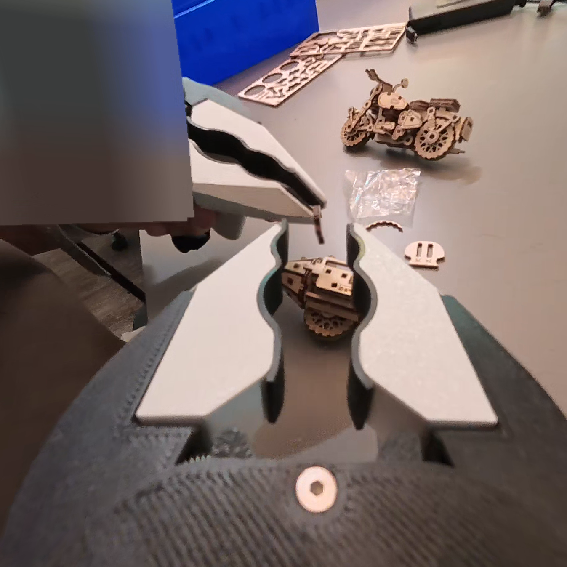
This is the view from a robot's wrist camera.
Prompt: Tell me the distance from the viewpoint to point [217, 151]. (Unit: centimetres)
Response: 20

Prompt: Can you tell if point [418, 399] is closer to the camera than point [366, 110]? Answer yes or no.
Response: Yes.

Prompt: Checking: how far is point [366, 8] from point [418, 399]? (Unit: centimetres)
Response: 70

